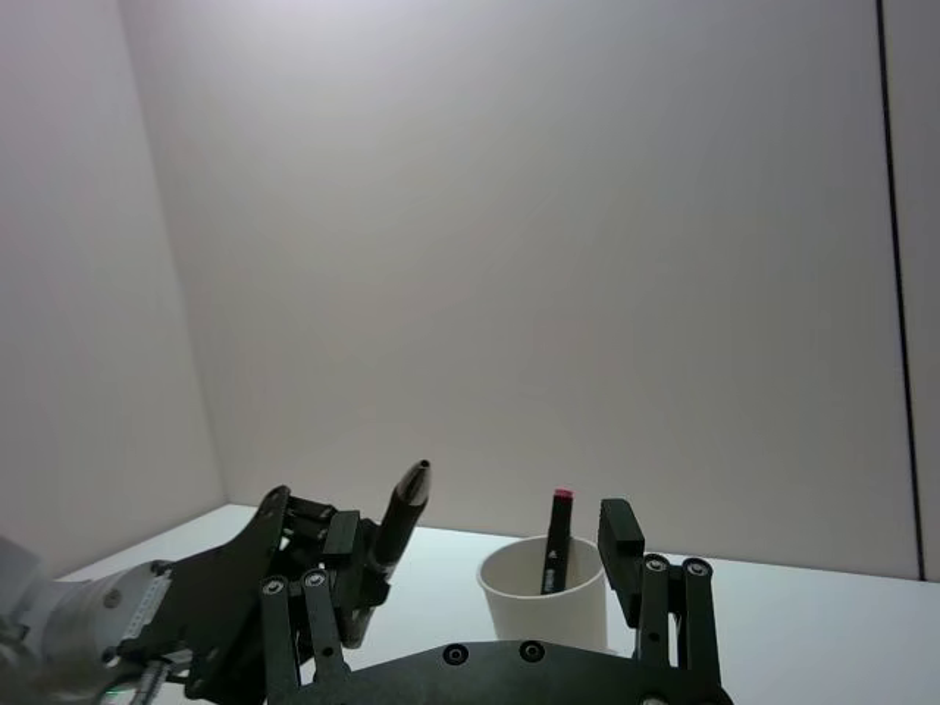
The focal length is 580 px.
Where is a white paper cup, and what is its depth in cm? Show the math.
Pixel: (569, 617)
Edge pixels: (485, 594), (604, 594)
Span in pixels = 604 - 485 = 119 px
Real span ≈ 7.6 cm
Distance = focal length · real span / span in pixels = 580 · 7.6 / 119 = 37.0 cm
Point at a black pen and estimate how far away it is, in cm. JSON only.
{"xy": [560, 529], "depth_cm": 41.4}
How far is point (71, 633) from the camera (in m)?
0.266
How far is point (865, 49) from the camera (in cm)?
43.9
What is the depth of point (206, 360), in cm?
93.8
